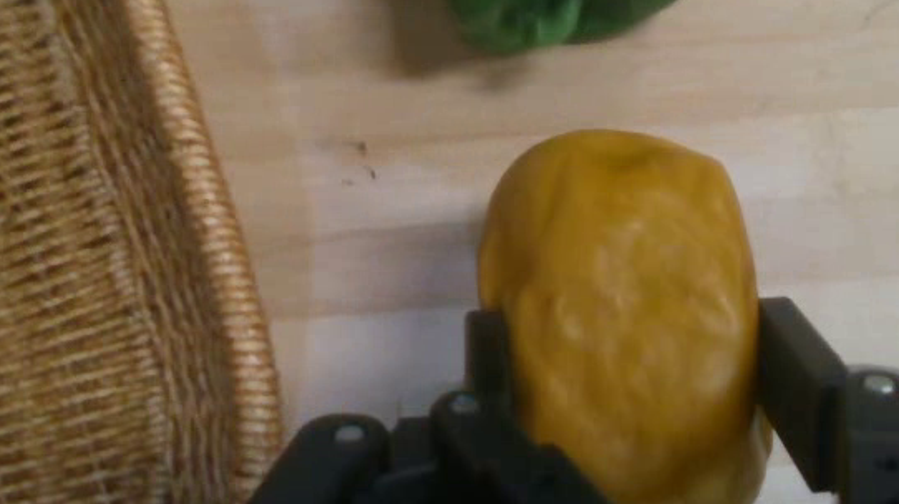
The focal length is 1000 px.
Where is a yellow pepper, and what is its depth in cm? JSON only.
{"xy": [616, 266], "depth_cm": 17.2}
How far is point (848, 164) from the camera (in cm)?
29.2
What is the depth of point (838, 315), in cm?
28.6
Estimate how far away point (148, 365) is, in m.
0.283
